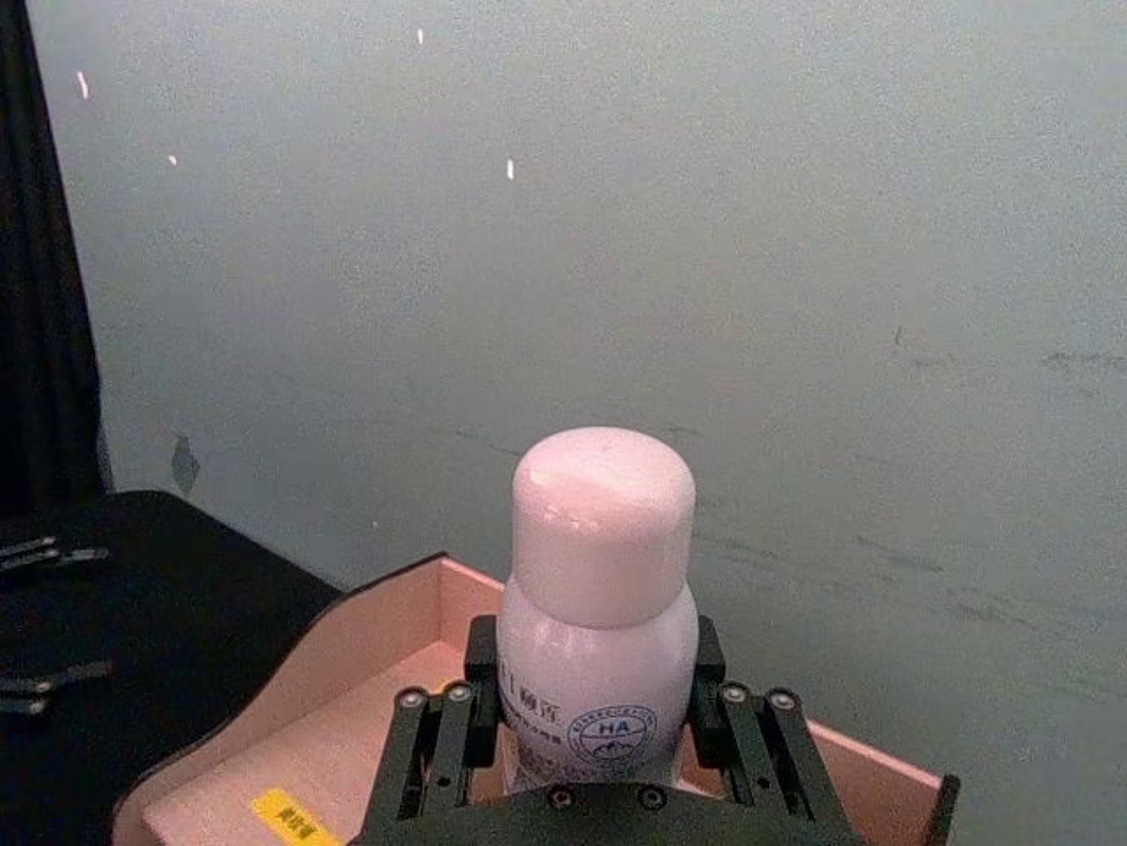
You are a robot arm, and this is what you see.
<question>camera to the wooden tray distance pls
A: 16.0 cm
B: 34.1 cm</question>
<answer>B</answer>
